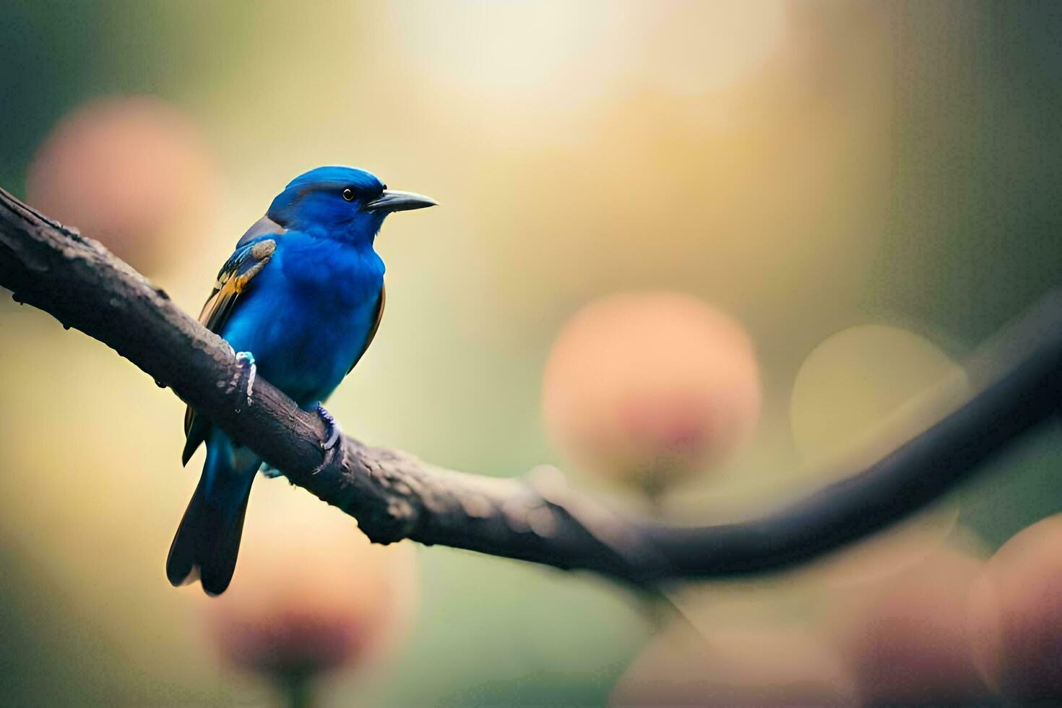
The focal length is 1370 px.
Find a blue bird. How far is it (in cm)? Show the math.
Location: (287, 336)
Edges: (178, 584), (354, 170)
Apparent size = sqrt((354 - 178)^2 + (584 - 170)^2) = 450 px
Real size: about 13.0 cm
Distance from the camera = focal length * real size / apparent size = 1370 * 13.0 / 450 = 39.6 cm
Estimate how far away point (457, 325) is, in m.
0.47
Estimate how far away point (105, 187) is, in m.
0.42
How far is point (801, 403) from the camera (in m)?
0.48
